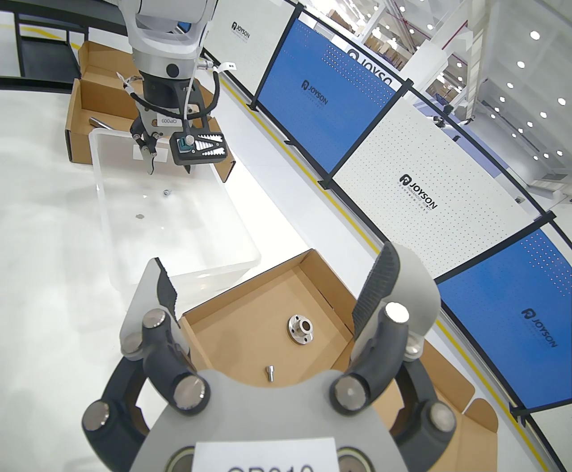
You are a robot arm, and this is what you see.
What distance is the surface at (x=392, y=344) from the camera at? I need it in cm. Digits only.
6.5
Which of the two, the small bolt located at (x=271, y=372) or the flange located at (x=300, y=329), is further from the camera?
flange
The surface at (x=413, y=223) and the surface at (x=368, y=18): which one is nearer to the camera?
surface at (x=413, y=223)
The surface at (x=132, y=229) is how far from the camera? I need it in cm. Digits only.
34.1
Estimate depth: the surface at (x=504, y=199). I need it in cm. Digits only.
94.1
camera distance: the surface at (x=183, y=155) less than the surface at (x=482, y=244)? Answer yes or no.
Yes
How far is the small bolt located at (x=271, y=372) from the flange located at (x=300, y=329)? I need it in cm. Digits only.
8.5
